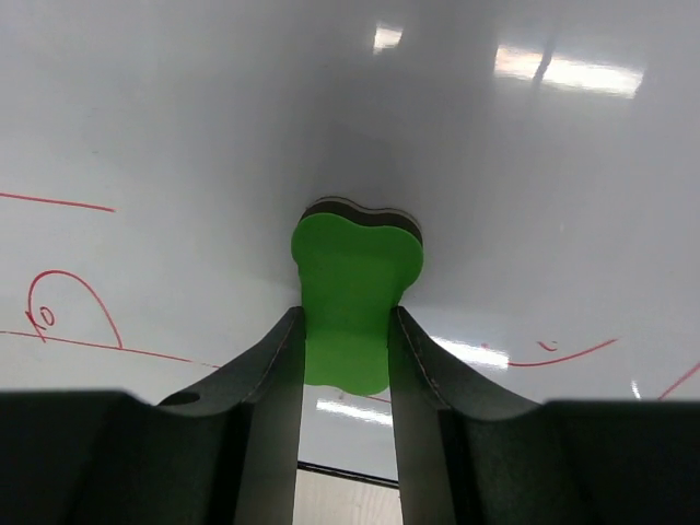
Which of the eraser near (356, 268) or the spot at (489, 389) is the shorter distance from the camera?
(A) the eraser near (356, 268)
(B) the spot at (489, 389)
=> B
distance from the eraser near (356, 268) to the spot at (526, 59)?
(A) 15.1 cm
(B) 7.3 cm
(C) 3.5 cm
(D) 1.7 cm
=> B
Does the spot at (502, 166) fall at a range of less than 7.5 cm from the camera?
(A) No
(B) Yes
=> A
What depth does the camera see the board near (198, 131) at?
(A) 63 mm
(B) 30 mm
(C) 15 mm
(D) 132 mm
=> D
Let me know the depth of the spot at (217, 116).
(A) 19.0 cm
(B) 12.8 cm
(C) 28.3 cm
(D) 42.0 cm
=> B
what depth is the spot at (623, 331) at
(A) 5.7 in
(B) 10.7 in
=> A
